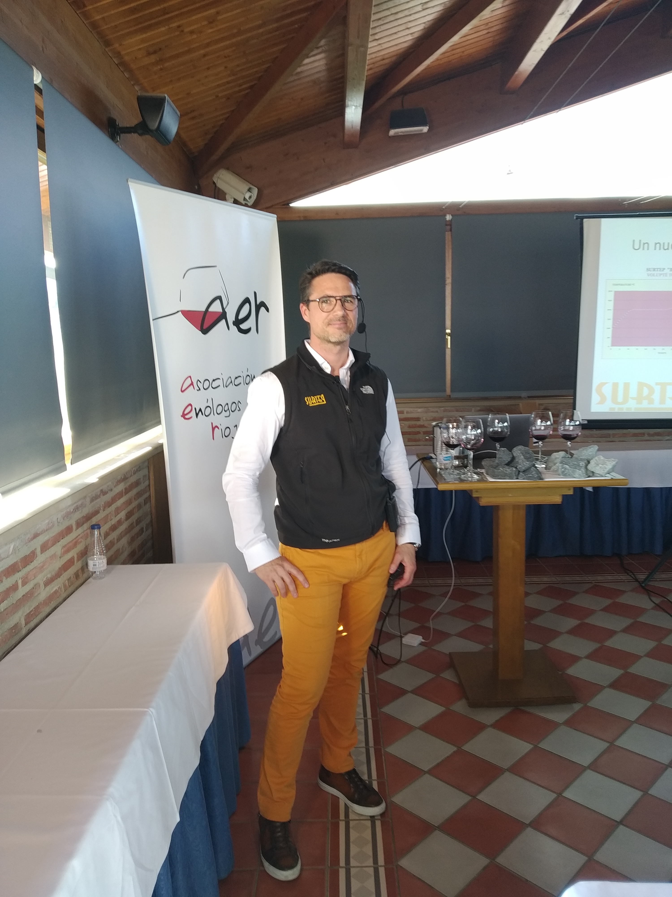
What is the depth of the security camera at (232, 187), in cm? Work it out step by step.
Edge pixels: (212, 176), (254, 202)
True span ≈ 34.3 cm
Span in the image = sqrt((254 - 212)^2 + (202 - 176)^2) = 49 px
Focal length ≈ 670 px
Depth = focal length * true span / span in the image = 670 * 34.3 / 49 = 469.0 cm
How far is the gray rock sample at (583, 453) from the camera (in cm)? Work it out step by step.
Edge pixels: (573, 453), (596, 453)
True span ≈ 9.7 cm
Span in the image = 596 - 573 = 23 px
Depth = focal length * true span / span in the image = 670 * 9.7 / 23 = 282.6 cm
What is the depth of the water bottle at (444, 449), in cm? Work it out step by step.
Edge pixels: (444, 423), (444, 469)
True span ≈ 19.3 cm
Span in the image = 469 - 423 = 46 px
Depth = focal length * true span / span in the image = 670 * 19.3 / 46 = 281.1 cm
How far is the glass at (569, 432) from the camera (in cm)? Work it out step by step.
Edge pixels: (570, 409), (570, 455)
True span ≈ 19.1 cm
Span in the image = 455 - 409 = 46 px
Depth = focal length * true span / span in the image = 670 * 19.1 / 46 = 278.2 cm
